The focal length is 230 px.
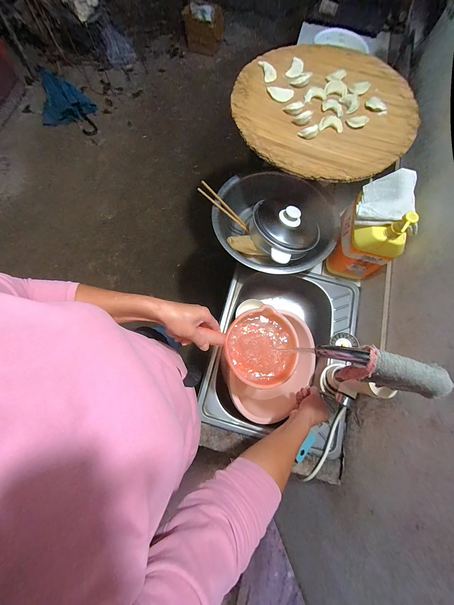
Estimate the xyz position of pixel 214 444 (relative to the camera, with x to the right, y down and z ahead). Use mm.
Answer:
(-34, 392, 627)

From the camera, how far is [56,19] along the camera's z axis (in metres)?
1.539

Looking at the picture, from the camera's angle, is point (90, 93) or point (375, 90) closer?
point (375, 90)

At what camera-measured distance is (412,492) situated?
41.7 cm

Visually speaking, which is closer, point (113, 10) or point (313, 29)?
point (313, 29)

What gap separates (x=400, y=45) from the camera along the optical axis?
3.331ft

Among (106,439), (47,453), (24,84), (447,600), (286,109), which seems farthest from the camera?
(24,84)

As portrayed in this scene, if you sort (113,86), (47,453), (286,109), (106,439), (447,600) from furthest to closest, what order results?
(113,86)
(286,109)
(447,600)
(106,439)
(47,453)

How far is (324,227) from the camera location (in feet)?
2.299

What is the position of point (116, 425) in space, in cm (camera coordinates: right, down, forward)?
(-10.3, 11.5, 21.3)

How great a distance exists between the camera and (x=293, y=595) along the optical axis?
116.6 cm

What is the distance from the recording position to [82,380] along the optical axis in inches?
8.44

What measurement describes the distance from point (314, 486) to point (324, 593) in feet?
0.700

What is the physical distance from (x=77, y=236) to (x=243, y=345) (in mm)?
1611

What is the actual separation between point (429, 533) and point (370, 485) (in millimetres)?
147

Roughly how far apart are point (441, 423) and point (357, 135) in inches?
29.08

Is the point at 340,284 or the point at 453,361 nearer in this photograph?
the point at 453,361

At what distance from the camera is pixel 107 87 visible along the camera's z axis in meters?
1.769

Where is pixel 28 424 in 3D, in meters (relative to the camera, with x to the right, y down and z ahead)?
(-0.147, 0.090, 0.169)

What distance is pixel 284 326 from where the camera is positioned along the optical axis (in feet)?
1.801

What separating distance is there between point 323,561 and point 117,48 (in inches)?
117.29

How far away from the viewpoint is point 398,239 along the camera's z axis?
1.793 feet

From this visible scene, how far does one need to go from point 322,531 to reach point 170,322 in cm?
71.6
